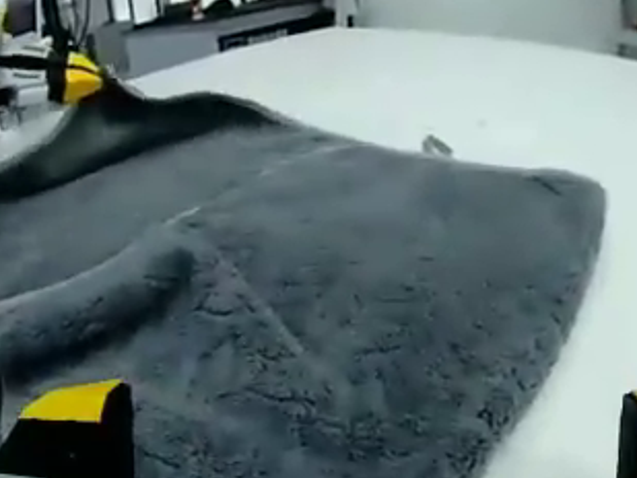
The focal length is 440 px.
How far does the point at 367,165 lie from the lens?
1.016ft

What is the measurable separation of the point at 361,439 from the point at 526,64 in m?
0.667

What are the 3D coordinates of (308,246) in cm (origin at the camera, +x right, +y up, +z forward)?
(-0.6, -0.4, 23.7)

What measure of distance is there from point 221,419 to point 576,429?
5.09 inches

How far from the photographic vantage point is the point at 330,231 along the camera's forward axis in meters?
0.246

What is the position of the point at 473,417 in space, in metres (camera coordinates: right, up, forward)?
(0.052, -0.063, 0.136)

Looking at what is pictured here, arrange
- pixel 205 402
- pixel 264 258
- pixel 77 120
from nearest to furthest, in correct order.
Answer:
pixel 205 402
pixel 264 258
pixel 77 120

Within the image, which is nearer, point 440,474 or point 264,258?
point 440,474

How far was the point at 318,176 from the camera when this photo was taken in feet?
1.001

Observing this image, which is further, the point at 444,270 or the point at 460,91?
the point at 460,91

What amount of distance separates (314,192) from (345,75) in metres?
0.373

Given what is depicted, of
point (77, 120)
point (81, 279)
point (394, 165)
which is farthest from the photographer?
point (77, 120)

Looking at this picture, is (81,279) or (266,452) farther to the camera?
(81,279)

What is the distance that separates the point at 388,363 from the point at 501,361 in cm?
4.4

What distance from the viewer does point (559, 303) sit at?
17.1 centimetres

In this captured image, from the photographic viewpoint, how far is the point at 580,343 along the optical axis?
0.527 feet

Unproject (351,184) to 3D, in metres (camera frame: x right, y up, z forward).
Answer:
(0.022, 0.037, 0.290)

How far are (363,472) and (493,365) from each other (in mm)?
65

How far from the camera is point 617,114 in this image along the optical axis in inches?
15.44

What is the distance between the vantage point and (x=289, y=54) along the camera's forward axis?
0.789 meters

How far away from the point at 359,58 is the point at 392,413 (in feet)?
2.195

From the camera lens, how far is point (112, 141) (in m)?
0.389

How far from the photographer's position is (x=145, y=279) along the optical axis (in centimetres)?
19.3
